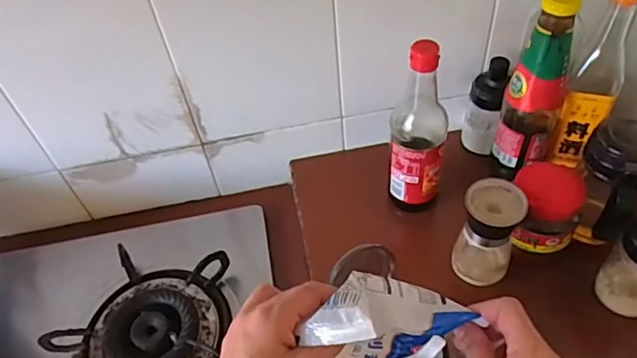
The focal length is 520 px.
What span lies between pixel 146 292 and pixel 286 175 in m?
0.26

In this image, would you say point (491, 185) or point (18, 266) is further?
point (18, 266)

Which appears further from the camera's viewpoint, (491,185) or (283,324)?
(491,185)

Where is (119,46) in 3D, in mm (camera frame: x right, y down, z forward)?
(-232, -154, 609)

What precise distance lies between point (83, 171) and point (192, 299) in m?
0.24

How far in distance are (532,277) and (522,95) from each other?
0.29 meters

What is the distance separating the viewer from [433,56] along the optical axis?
1.772 feet

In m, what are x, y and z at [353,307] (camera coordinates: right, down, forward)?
(0.022, 0.083, 0.337)

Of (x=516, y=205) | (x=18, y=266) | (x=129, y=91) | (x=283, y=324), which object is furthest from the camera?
(x=18, y=266)

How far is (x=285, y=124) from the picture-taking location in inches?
28.83

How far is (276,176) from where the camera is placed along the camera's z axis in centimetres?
79.6

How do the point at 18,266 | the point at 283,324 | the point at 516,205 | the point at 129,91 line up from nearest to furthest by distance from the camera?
the point at 283,324 → the point at 516,205 → the point at 129,91 → the point at 18,266

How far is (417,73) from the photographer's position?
0.56 metres

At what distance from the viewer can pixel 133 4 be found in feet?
1.88

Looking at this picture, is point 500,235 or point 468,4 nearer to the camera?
point 500,235

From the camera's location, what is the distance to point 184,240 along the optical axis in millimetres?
774

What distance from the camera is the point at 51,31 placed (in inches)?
22.98

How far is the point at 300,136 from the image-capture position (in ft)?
2.48

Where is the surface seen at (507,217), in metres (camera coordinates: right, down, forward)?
(0.199, 0.041, 0.549)

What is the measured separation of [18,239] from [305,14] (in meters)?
0.56

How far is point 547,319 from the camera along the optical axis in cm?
75.3

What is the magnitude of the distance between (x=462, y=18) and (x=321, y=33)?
0.19 metres

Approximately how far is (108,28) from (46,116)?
0.532 ft
